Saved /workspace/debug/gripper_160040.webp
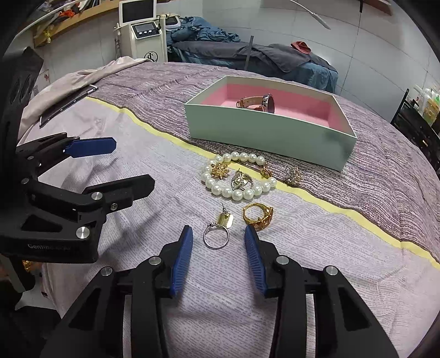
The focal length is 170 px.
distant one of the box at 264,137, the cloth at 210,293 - the box
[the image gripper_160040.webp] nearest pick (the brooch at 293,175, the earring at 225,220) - the earring
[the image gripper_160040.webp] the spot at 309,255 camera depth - 11 cm
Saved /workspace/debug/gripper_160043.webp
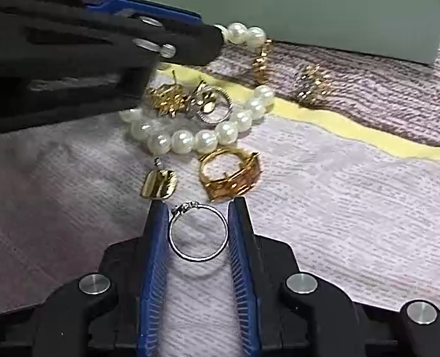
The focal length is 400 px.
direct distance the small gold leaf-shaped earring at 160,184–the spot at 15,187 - 6 cm
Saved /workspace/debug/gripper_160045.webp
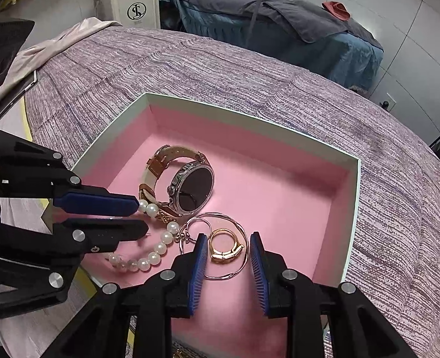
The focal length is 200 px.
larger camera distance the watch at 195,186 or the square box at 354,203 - the watch
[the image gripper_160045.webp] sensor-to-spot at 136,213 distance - 15 cm
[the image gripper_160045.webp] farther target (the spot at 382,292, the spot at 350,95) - the spot at 350,95
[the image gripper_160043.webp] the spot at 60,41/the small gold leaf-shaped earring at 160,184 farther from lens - the small gold leaf-shaped earring at 160,184
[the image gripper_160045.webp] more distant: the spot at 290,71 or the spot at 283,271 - the spot at 290,71
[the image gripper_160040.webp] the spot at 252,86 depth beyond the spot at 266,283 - 20 cm
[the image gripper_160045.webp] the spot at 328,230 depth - 13 cm
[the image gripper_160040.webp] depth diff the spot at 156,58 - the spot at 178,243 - 99 cm
